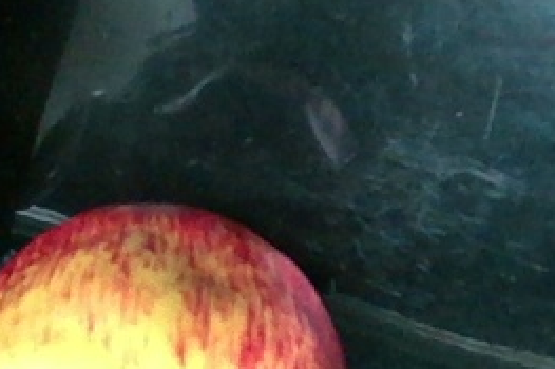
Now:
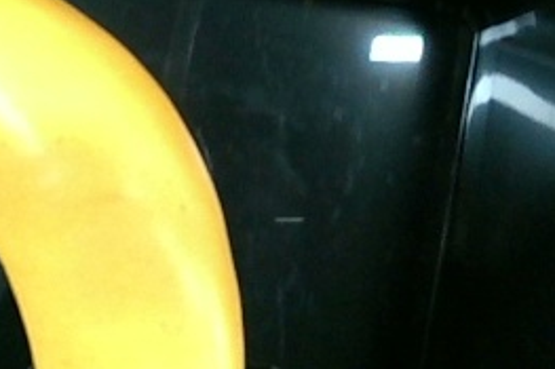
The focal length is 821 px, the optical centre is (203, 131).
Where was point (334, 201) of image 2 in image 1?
out of view
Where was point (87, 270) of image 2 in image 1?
out of view
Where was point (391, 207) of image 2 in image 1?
out of view
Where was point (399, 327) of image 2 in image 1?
out of view
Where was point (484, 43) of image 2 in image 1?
out of view
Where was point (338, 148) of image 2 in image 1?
out of view
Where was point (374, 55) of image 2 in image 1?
out of view
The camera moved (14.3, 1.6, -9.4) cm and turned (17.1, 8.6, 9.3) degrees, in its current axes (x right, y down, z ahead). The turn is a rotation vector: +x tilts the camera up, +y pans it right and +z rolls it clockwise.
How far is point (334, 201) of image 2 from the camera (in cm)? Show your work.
Match in image 1: out of view, so can't triangulate
Estimated depth: about 25.8 cm
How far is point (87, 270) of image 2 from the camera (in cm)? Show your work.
Match in image 1: out of view, so can't triangulate
Estimated depth: about 12.7 cm
